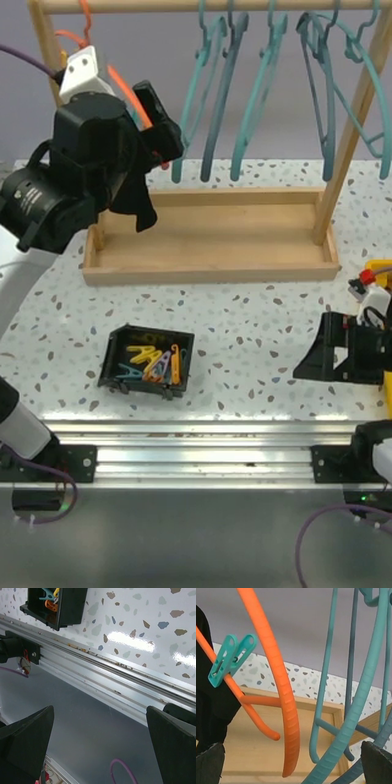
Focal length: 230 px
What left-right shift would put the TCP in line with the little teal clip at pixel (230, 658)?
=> Left: 1.9 inches
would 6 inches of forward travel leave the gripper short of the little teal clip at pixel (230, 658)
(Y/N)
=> N
